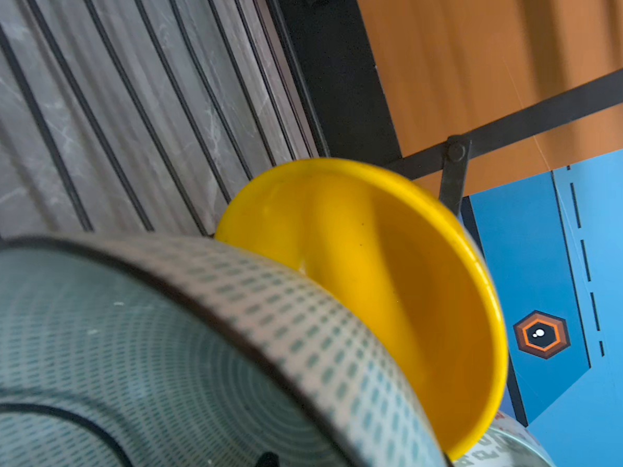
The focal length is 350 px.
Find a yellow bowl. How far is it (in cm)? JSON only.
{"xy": [338, 219], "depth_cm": 14.0}
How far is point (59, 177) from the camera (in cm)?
11.3
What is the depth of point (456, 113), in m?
0.178
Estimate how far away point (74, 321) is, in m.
0.080
